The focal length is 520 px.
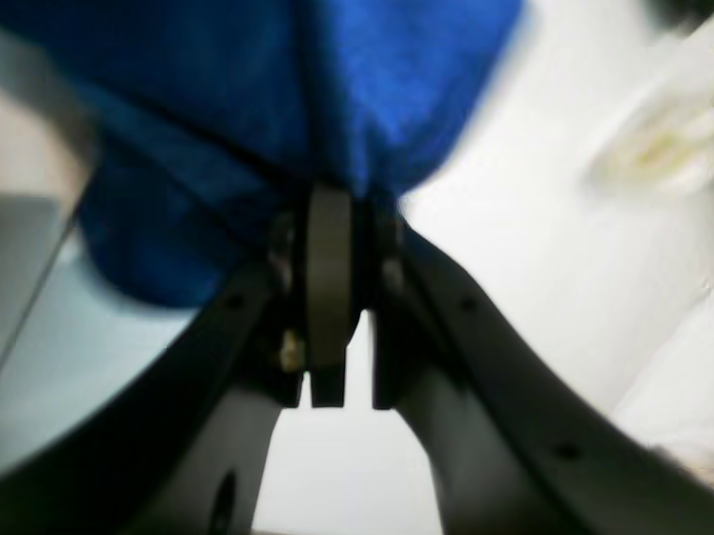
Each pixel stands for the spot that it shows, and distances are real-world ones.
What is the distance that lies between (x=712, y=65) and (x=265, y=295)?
447 millimetres

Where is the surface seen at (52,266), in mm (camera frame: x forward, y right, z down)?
(235, -141, 0)

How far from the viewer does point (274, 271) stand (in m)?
0.092

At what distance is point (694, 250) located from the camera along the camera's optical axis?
0.458 meters

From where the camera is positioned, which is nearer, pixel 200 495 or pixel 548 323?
pixel 200 495

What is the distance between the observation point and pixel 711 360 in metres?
0.534

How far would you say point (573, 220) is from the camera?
37.9cm

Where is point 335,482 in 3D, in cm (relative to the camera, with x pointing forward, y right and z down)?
(35.7, -1.5, 14.9)

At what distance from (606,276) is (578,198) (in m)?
0.082

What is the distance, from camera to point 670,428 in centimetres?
54.1

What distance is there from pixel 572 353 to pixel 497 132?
0.679 feet

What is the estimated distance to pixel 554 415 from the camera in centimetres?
6.1

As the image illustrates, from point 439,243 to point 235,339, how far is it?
0.267 metres

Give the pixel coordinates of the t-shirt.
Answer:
(234, 50)

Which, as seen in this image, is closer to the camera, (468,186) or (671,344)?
(468,186)

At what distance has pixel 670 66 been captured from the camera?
1.224 feet

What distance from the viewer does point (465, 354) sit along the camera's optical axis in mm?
70

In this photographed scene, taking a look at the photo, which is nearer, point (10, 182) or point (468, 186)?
point (10, 182)
